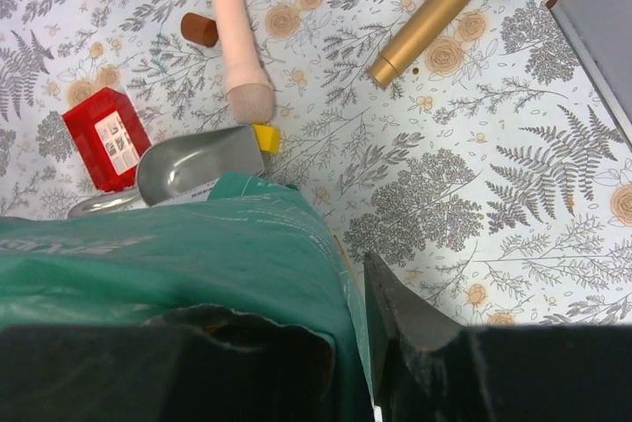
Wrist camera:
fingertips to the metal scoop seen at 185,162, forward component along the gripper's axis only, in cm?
About 24.4 cm.
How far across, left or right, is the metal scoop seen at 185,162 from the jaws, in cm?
Left by 18.7 cm.
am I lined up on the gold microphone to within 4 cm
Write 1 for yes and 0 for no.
0
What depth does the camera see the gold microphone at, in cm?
About 37.7 cm.
